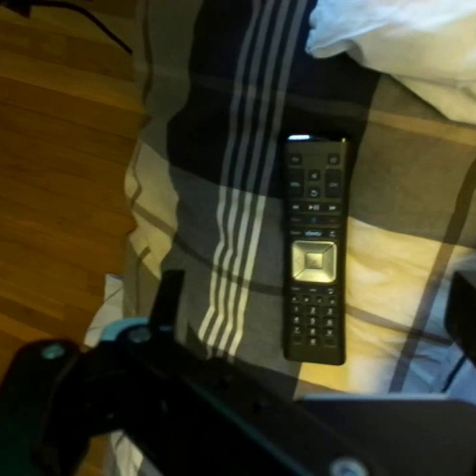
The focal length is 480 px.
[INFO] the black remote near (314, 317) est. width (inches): 1.6
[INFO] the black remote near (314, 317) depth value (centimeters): 38.1
